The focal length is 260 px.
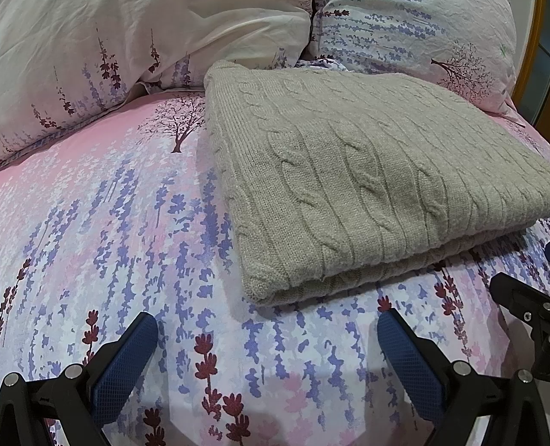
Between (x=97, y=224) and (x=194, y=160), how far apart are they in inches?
3.21

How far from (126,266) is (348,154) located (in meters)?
0.124

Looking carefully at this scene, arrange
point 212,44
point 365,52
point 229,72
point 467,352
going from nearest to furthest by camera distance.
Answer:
1. point 467,352
2. point 229,72
3. point 212,44
4. point 365,52

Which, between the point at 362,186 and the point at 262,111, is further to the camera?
the point at 262,111

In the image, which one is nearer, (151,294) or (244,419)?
(244,419)

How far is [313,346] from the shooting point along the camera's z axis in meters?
0.101

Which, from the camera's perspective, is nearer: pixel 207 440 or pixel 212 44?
pixel 207 440

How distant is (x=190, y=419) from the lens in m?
0.076

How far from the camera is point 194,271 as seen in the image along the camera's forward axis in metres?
0.121

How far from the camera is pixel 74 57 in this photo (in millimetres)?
170

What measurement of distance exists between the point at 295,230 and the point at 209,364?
0.205 feet

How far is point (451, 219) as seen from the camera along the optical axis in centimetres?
10.1

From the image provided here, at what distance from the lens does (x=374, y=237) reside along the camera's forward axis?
0.099 m

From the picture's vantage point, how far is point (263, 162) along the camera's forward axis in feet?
0.349

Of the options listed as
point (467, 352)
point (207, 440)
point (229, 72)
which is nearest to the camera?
point (207, 440)

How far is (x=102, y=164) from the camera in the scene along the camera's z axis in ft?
0.621

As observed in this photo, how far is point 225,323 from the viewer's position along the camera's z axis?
0.102m

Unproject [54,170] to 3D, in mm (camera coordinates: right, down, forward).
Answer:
(-220, -57, 193)

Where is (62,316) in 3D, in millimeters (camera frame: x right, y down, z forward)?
(-117, 50, 104)

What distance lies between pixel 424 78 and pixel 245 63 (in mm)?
237

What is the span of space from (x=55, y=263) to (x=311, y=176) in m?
0.164

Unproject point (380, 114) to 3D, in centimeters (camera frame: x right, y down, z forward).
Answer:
(5.8, -6.0, 12.9)

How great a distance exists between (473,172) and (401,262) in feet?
0.208
